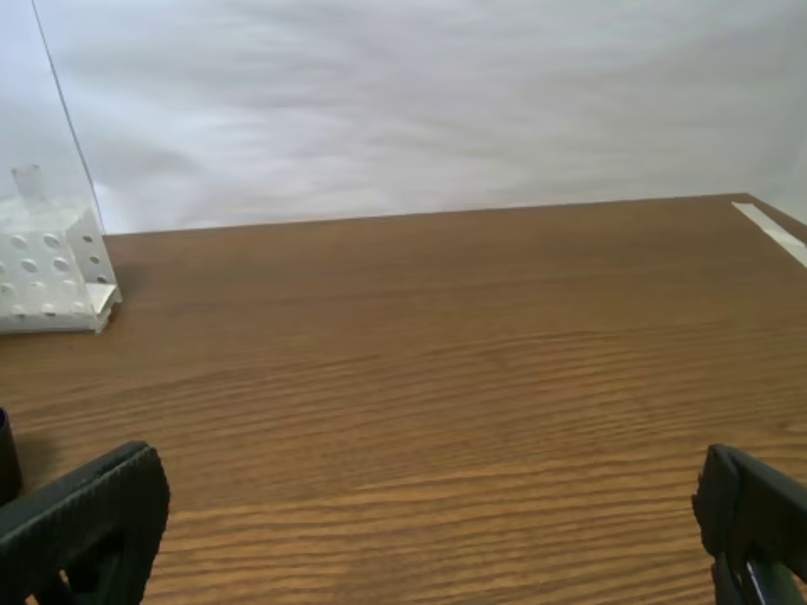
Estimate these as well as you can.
how much left or right till im lined up with the white test tube rack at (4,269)
Left by 33.3 cm

